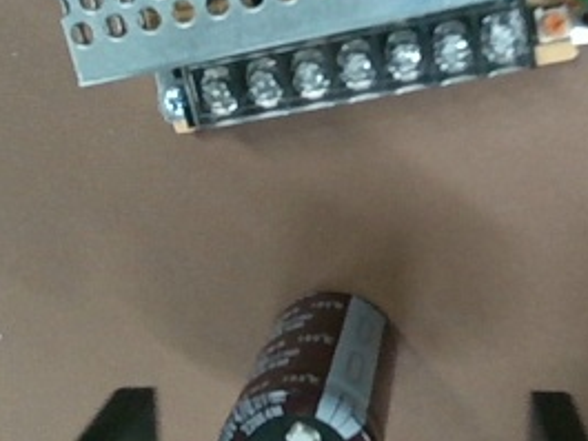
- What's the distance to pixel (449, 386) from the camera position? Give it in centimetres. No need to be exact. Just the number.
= 20
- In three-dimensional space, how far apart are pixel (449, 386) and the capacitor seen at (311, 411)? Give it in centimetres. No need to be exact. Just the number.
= 6
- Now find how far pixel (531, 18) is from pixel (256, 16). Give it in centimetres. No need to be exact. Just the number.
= 5
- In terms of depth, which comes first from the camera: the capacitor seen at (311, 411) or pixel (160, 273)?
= capacitor seen at (311, 411)
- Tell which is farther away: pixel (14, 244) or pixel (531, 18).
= pixel (14, 244)
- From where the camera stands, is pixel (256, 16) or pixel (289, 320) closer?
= pixel (256, 16)
